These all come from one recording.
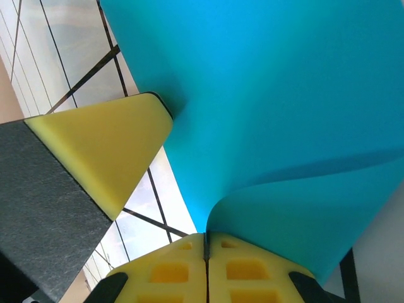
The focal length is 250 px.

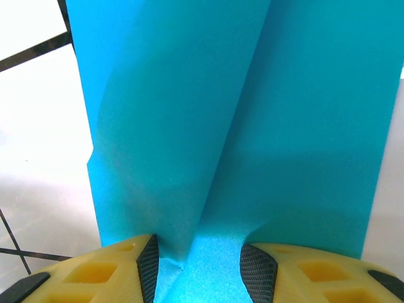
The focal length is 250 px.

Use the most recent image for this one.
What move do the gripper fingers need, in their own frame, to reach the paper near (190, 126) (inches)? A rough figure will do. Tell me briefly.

0 inches to the left, 2 inches up and 0 inches forward to reach the paper near (190, 126).

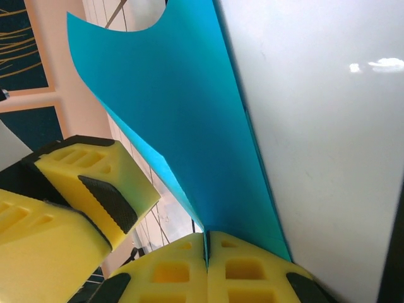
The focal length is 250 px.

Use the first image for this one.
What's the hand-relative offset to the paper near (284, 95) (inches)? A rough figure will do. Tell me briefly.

Estimate: 1 inch to the right, 2 inches up and 0 inches back.

